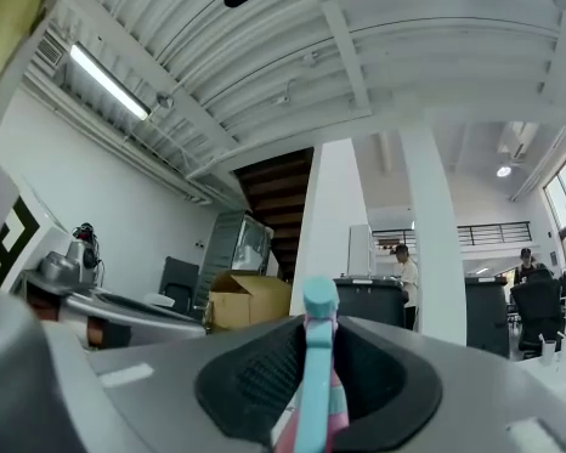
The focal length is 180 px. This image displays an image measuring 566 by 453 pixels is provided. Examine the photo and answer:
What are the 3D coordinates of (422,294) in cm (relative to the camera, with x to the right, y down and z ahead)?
(63.0, 32.3, 66.2)

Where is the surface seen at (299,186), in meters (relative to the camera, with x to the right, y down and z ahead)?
(0.203, -0.518, 2.336)

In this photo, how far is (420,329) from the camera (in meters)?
0.62

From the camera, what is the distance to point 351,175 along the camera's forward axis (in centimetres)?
266.5

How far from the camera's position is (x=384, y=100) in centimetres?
126.6

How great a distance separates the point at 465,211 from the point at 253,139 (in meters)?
6.22

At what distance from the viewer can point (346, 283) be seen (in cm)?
112.7

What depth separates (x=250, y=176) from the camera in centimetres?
258.8

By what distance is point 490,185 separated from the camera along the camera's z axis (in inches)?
135.24

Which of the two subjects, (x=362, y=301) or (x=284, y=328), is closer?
(x=284, y=328)

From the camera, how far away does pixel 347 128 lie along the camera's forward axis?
146.3cm

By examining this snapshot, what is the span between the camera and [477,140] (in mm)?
2699

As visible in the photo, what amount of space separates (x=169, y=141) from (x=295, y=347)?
3.24m

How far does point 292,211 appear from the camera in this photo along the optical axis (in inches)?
105.31

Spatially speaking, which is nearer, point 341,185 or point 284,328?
point 284,328

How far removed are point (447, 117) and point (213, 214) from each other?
398.6cm

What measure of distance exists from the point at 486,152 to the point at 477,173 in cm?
91.5

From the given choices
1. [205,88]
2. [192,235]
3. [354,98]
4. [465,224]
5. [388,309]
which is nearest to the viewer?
[388,309]

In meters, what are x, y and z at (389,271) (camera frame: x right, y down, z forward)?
(3.080, 1.347, 4.701)

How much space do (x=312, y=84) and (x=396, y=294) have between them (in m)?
1.84

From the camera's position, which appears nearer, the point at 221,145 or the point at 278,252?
the point at 221,145

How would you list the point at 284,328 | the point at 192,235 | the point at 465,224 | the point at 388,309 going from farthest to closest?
the point at 465,224, the point at 192,235, the point at 388,309, the point at 284,328

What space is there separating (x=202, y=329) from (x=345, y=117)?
173.4 centimetres
